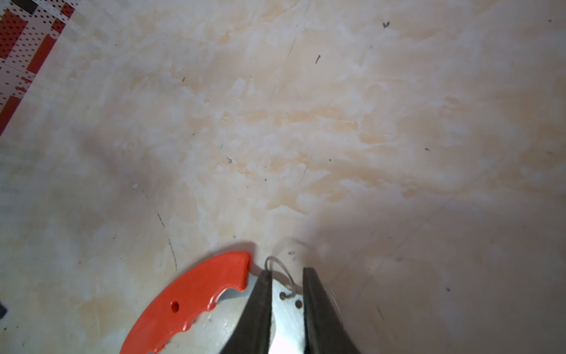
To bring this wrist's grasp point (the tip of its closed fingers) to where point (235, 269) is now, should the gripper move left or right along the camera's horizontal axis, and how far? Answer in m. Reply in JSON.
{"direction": "left", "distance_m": 0.031}

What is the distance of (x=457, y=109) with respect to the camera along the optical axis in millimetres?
107

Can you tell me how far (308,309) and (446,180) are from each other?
90mm

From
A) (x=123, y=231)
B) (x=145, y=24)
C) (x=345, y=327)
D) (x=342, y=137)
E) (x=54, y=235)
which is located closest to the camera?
(x=345, y=327)

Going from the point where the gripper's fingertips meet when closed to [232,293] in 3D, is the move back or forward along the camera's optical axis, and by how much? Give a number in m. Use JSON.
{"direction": "forward", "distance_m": 0.032}

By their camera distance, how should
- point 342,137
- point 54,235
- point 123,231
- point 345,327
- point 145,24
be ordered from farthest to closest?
point 145,24, point 54,235, point 123,231, point 342,137, point 345,327

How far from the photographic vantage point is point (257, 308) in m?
0.070

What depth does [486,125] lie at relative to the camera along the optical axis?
101 millimetres

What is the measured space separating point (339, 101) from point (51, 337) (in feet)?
0.988

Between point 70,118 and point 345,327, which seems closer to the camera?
point 345,327

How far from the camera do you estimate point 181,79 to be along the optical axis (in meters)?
0.190

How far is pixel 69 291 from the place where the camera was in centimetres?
17.9

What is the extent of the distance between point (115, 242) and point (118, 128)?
0.110 meters

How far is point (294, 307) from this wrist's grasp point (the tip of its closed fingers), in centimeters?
2.7

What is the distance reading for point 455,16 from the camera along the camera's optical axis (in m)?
0.118

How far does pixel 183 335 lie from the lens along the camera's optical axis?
132 millimetres

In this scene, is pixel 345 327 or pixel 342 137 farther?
pixel 342 137

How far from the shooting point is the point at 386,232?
0.347 feet

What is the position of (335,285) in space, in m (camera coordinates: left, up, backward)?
(-0.027, -0.057, -0.108)

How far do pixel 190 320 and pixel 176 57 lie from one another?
8.55 inches

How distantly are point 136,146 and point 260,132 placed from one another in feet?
0.436

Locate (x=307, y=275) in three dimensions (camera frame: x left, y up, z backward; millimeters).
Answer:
(-9, -42, -86)

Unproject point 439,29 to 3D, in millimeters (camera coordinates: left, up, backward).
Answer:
(-92, 81, -119)

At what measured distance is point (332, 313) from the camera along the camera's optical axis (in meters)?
0.068

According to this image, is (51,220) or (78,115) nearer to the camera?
(51,220)

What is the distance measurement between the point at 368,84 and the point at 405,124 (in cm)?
3.4

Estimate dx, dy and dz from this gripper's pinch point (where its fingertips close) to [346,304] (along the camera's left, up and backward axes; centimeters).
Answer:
(-3.3, -1.5, -1.0)
